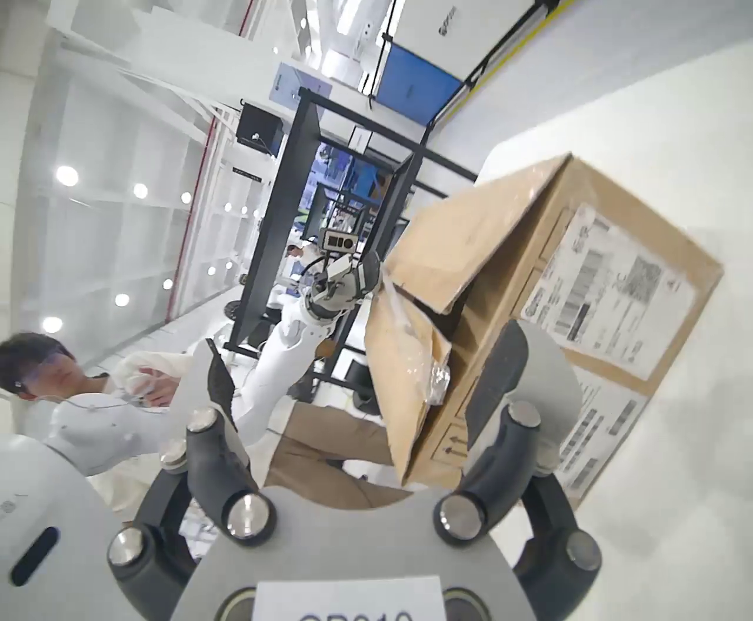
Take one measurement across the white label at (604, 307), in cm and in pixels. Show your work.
Real size: about 7.9 cm
Edge pixels: (578, 350), (642, 246)
Size in the image = sqrt((642 - 578)^2 + (350 - 246)^2) = 122 px
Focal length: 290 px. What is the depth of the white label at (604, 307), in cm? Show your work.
Distance = focal length * real size / size in the image = 290 * 7.9 / 122 = 18.8 cm
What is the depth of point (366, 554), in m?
0.054
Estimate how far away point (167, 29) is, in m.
3.143
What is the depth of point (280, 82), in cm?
331.9
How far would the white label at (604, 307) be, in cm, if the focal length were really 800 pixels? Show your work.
Distance = focal length * real size / size in the image = 800 * 7.9 / 122 = 51.8 cm
